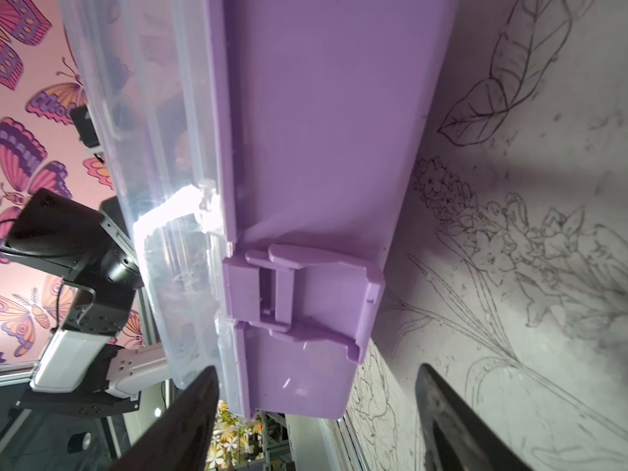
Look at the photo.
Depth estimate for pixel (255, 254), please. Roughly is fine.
0.10 metres
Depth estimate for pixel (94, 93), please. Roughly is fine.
0.09 metres
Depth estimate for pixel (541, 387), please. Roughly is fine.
0.10 metres
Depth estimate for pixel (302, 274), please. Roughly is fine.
0.10 metres
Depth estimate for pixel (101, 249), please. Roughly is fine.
0.27 metres
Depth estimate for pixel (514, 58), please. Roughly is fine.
0.10 metres
